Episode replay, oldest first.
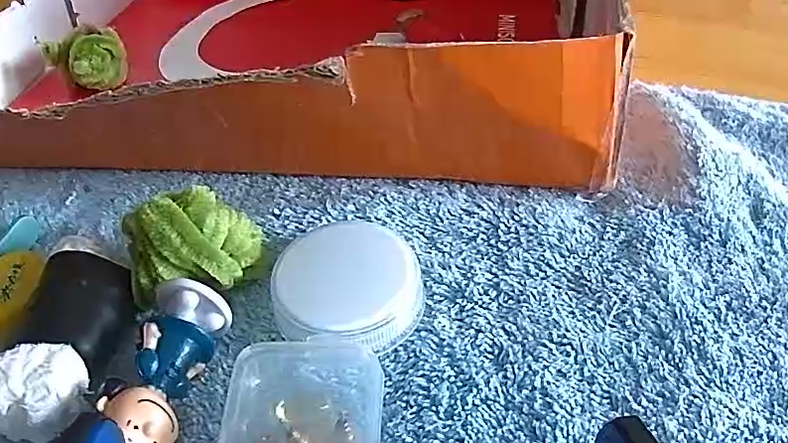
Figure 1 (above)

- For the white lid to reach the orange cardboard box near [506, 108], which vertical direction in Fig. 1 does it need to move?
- Up.
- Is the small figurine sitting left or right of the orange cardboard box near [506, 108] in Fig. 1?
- Left.
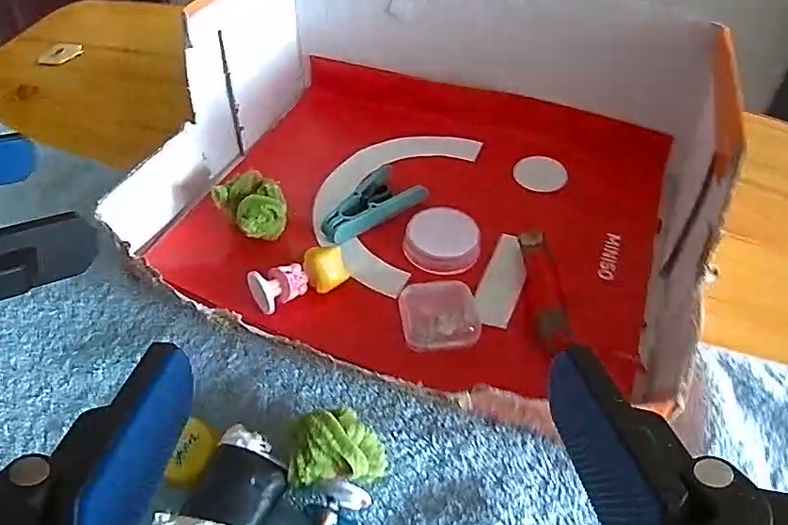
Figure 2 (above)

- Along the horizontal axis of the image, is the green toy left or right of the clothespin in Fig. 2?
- Left.
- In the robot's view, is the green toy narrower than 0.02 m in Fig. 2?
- No.
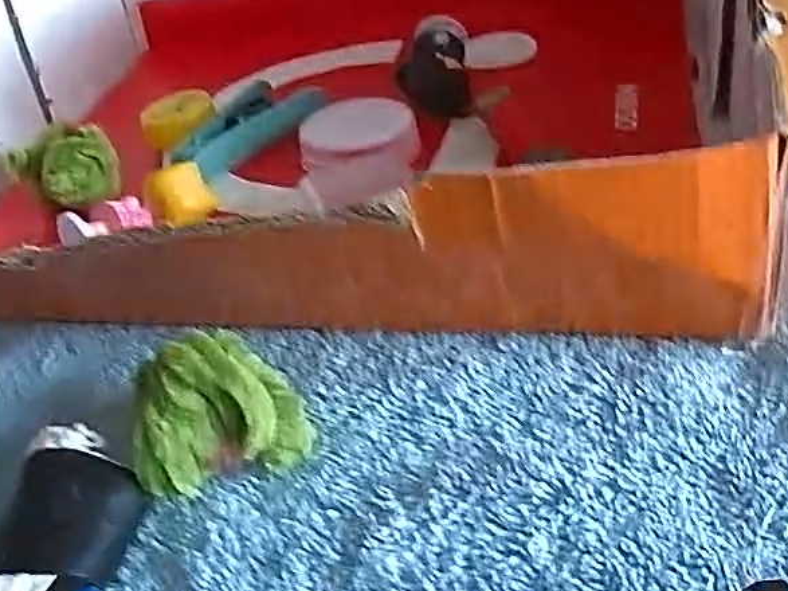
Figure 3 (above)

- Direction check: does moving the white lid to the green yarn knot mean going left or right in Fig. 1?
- Left.
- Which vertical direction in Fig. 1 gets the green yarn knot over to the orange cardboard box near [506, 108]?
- Up.
